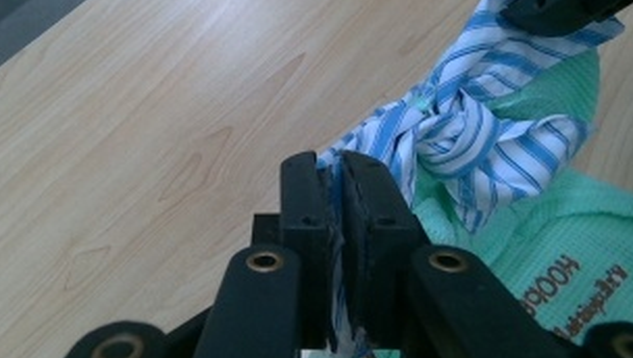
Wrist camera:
The distance between the camera and point (321, 86) comes out to 28.5 centimetres.
The distance between the camera and point (48, 275) comes out to 23.9 centimetres.
The distance between the camera and the knot at (454, 119) comes out to 11.1 centimetres.
The distance between the camera and point (171, 98) comes out to 29.0 centimetres.
The distance between the camera and point (504, 150) comes out to 12.6 centimetres.
